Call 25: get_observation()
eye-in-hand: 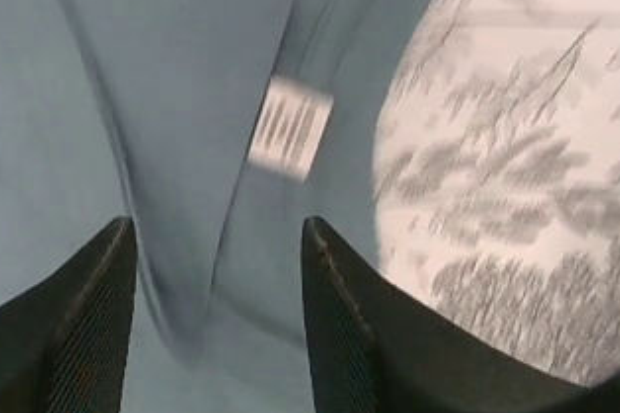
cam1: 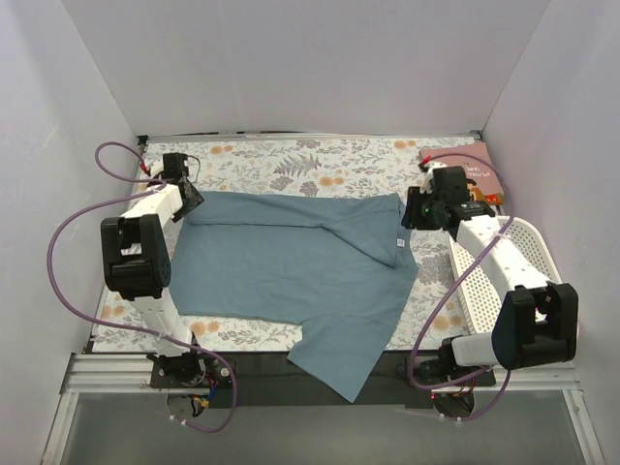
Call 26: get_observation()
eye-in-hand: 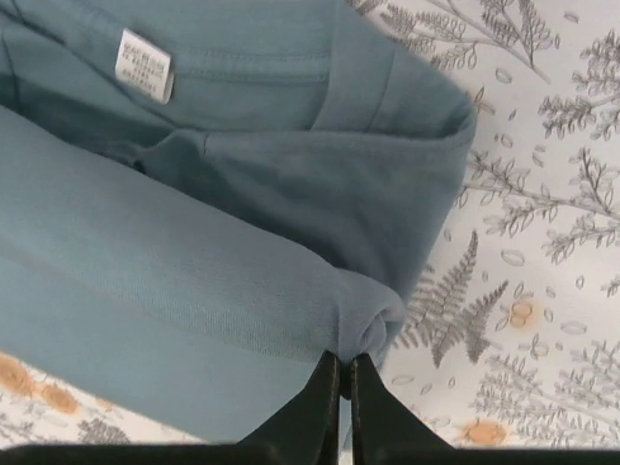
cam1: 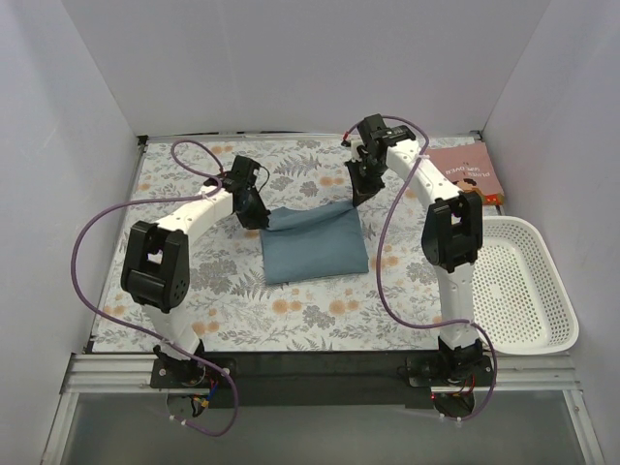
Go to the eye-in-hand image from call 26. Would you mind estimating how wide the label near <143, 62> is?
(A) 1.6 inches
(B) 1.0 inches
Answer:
(B)
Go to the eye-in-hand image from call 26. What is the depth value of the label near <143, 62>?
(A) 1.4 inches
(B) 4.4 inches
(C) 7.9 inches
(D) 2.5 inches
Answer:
(C)
